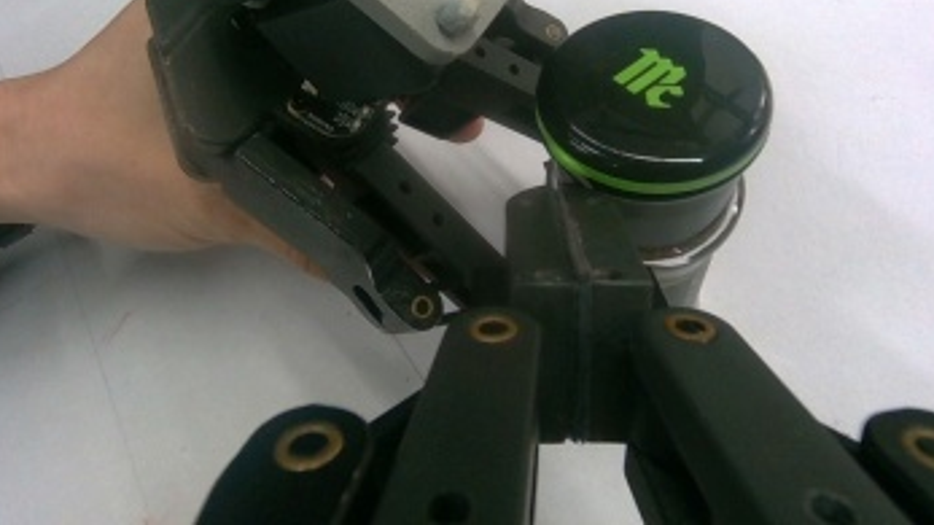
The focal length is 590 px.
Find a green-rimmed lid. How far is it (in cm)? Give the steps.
Location: (655, 98)
Endpoints: (539, 103), (771, 103)
Span in pixels = 771 - 539 = 232 px
Real span: about 3.9 cm
Depth = focal length * real span / span in pixels = 590 * 3.9 / 232 = 9.9 cm
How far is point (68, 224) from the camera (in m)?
0.16
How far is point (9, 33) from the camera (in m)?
0.31
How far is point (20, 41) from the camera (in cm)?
30.9
